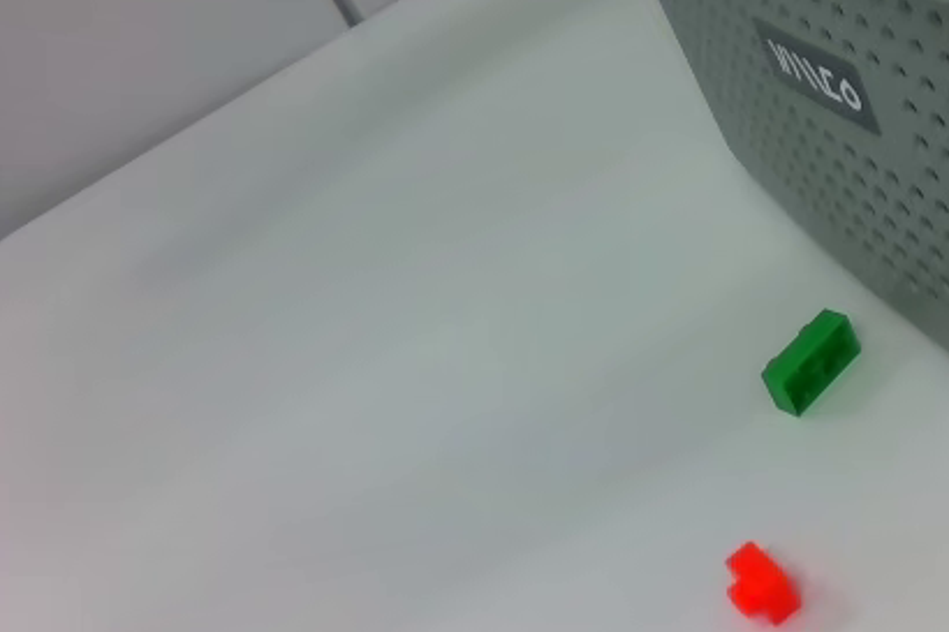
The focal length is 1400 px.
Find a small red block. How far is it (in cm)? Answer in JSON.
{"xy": [762, 591], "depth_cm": 36.7}
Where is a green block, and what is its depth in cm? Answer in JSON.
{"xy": [825, 348], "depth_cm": 42.4}
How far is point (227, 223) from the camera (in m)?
0.68
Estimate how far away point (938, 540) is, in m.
0.37
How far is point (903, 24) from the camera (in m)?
0.30
